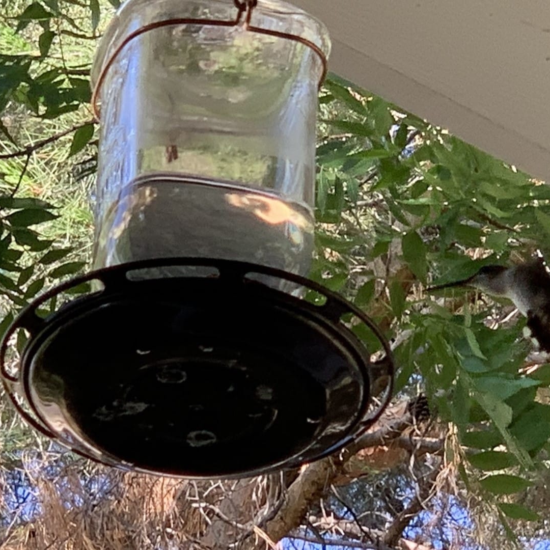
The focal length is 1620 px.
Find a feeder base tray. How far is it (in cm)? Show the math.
Location: (198, 370)
Opposite edges: (2, 364), (389, 373)
Apparent size = √((389 - 2)² + (373 - 364)²) = 387 px
Physical size ≈ 19.0 cm
Distance from the camera = focal length × physical size / apparent size = 1620 × 19.0 / 387 = 79.5 cm
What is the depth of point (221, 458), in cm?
83.4
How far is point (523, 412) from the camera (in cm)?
117.1
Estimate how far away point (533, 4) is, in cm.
90.8
